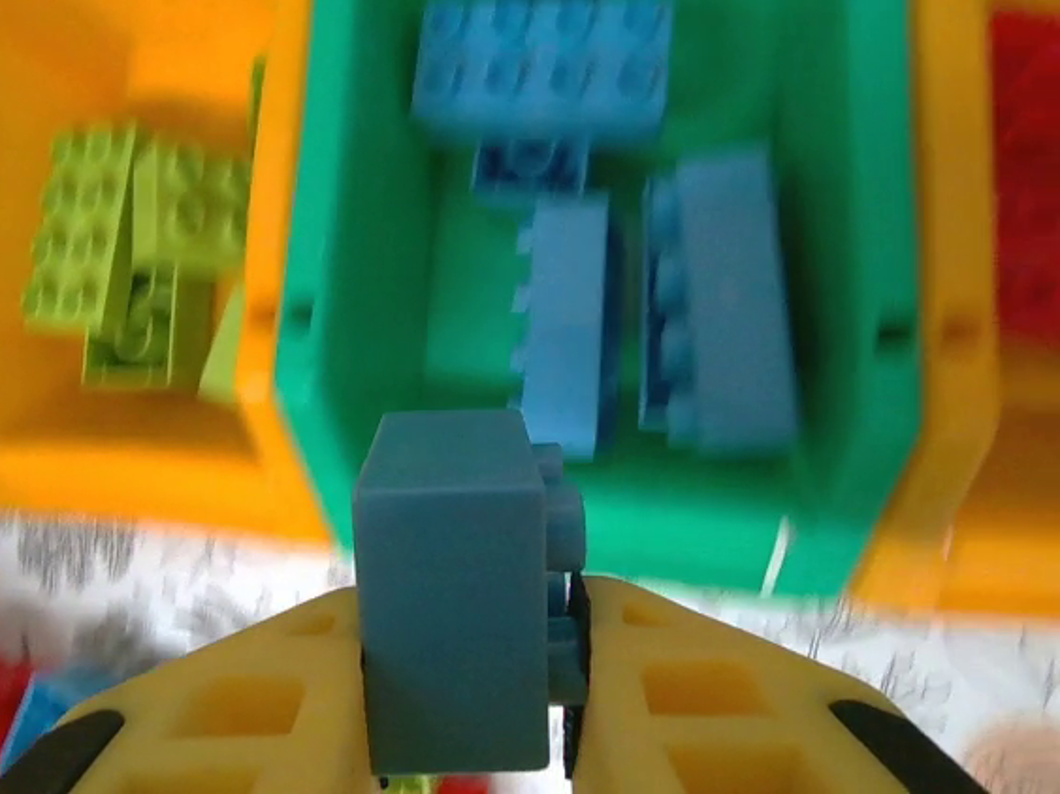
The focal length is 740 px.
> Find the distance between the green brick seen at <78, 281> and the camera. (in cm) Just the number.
21.8
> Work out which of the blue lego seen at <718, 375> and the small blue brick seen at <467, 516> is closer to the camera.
small blue brick
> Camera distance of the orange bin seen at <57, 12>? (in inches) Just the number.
9.1
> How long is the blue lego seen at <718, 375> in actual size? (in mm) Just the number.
65
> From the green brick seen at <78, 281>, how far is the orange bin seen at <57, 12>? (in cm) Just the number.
9.0
